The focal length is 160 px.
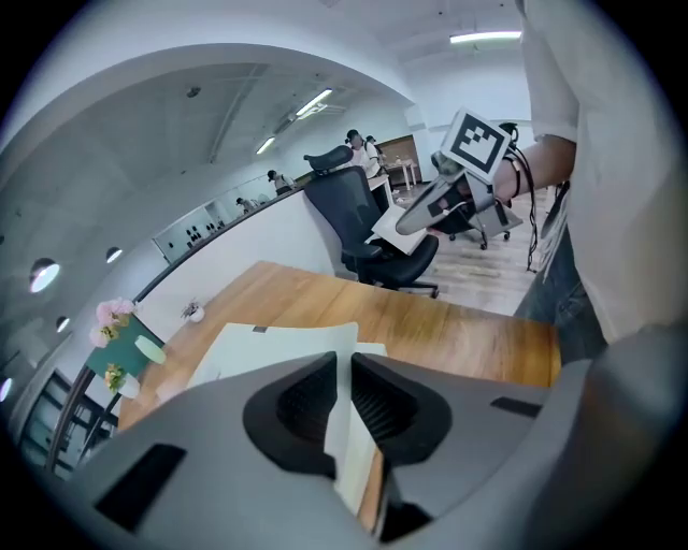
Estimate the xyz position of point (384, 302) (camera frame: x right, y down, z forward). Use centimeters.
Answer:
(8.2, 5.5, 31.2)

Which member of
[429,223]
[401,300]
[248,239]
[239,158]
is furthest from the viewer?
[239,158]

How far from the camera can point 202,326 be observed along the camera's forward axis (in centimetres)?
45.6

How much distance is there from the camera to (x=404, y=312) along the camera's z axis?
277mm

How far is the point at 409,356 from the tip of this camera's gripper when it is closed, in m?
0.15

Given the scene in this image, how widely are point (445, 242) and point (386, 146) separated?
3707 millimetres

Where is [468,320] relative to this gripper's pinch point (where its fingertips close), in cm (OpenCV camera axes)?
(19.4, 2.1, 10.9)

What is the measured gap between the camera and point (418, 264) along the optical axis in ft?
2.83

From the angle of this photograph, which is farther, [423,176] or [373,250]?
[423,176]

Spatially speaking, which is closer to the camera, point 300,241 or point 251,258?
point 251,258

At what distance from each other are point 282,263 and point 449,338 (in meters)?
0.85

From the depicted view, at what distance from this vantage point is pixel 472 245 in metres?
1.39

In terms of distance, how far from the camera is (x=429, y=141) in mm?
2925

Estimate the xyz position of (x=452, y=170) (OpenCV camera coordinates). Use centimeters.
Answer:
(13.2, -12.7, 15.5)

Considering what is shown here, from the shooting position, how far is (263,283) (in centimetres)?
54.9

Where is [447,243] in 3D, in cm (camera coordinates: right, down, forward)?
(113.5, -34.2, 156.4)

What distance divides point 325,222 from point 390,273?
0.56 meters

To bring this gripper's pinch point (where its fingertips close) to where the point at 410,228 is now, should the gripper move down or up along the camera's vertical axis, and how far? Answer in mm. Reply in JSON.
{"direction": "up", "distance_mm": 121}

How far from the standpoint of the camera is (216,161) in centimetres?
357.8

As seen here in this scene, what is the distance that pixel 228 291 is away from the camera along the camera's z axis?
597 millimetres

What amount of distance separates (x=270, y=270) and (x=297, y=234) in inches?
14.76

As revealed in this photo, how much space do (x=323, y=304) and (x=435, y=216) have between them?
0.28m

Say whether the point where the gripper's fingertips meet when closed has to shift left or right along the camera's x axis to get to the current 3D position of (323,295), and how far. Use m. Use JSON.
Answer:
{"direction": "left", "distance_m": 0.056}

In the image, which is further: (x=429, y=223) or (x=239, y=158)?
(x=239, y=158)

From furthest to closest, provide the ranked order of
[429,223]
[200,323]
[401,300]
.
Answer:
1. [200,323]
2. [401,300]
3. [429,223]

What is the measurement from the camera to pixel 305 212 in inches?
36.87

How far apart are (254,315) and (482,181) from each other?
538 mm
